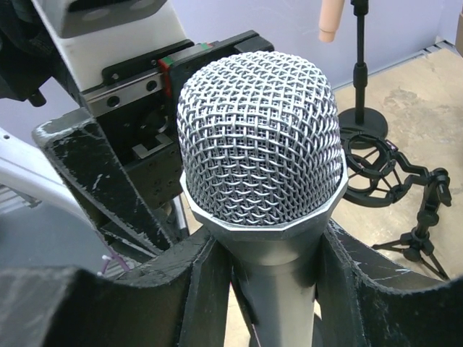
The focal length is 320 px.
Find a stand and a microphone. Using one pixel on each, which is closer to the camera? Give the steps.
Stand: pixel (361, 118), depth ~ 60.9 cm
Microphone: pixel (265, 175), depth ~ 7.8 cm
Depths: 7.8 < 60.9
Answer: microphone
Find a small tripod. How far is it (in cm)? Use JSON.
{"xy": [416, 238], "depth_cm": 40.4}
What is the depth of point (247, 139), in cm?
7.4
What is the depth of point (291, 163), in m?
0.077
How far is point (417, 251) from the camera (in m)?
0.408
